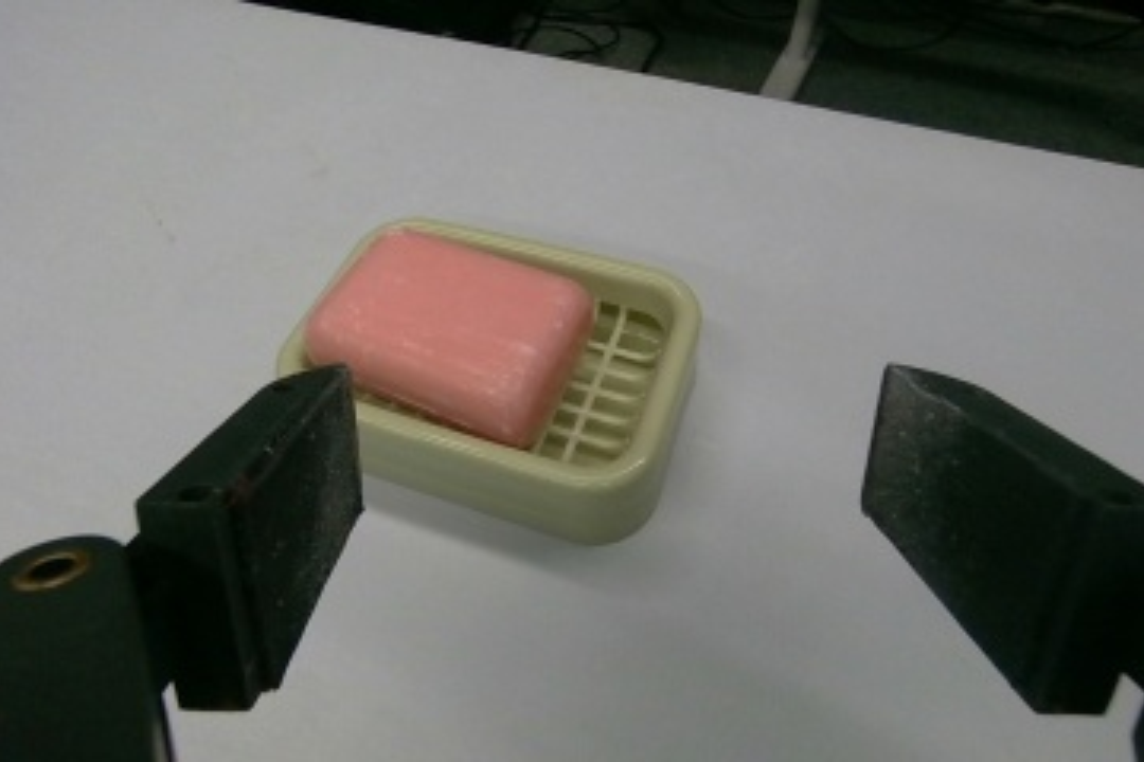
[request] Say whether the pale green soap dish at <576, 484> appears up or down from the pink soap bar in the image.
[reply] Down.
[request] Is the pink soap bar narrow enough to grasp if the fingers open to 0.04 m?
[reply] No.
